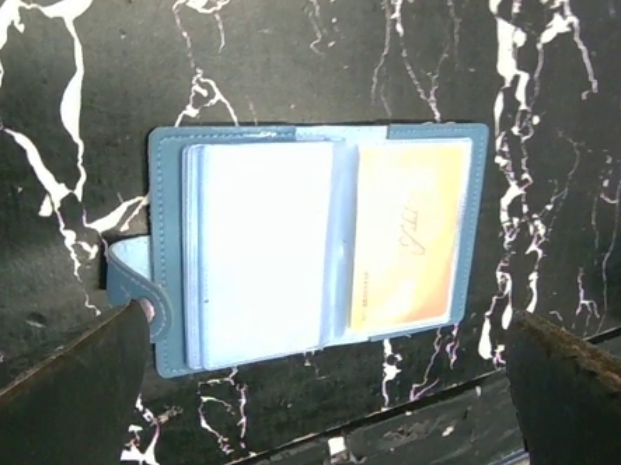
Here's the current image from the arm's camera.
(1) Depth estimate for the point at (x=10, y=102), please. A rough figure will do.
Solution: 8 inches from the camera.
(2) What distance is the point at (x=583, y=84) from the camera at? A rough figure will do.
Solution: The depth is 12 inches.
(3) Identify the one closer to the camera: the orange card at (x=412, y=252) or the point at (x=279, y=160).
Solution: I'd say the point at (x=279, y=160).
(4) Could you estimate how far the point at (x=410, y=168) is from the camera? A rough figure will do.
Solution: 11 inches from the camera.
